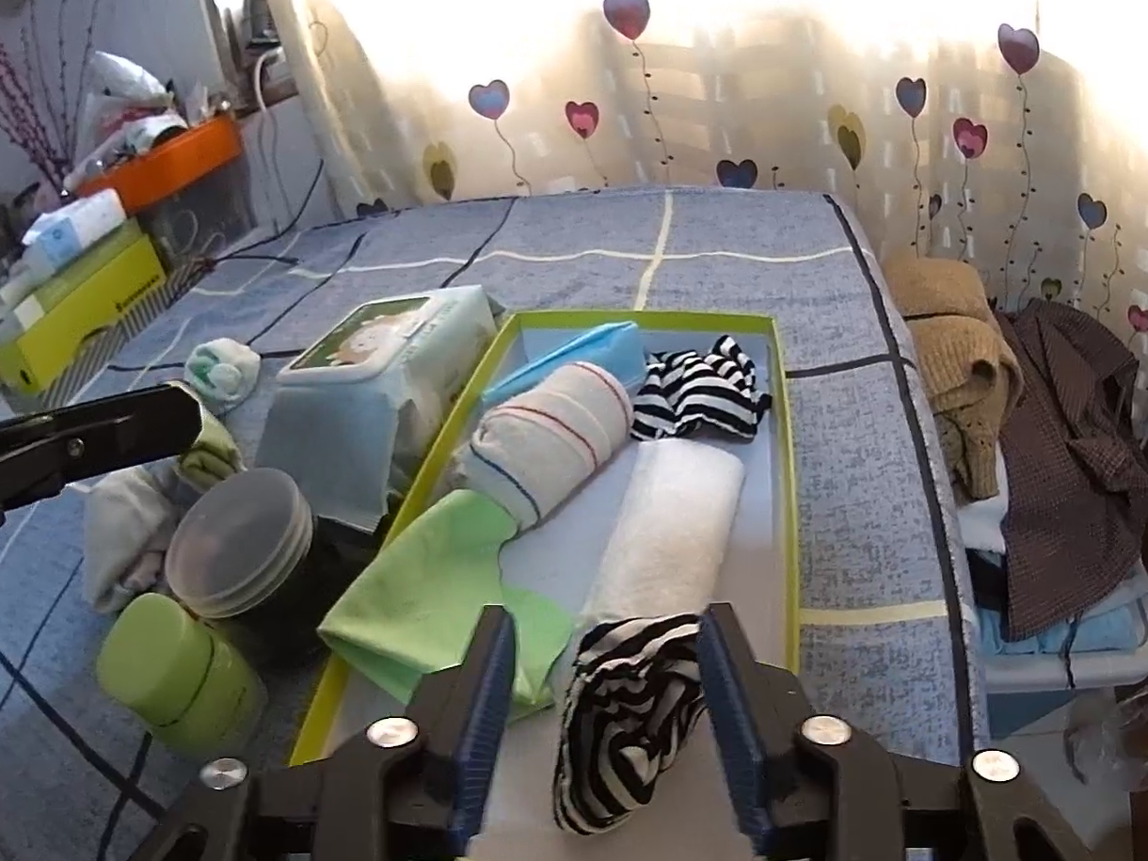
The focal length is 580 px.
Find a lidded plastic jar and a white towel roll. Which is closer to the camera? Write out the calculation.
Lidded plastic jar: at (242, 542), depth ≈ 19.5 cm
White towel roll: at (679, 518), depth ≈ 22.1 cm
Compare the depths: 19.5 < 22.1
Closer: lidded plastic jar
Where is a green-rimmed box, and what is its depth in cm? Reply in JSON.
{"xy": [778, 490], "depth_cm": 23.0}
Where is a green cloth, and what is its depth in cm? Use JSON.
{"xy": [435, 594], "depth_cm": 21.2}
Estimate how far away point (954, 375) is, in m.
0.42
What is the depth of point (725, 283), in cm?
39.8
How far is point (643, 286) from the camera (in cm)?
39.9
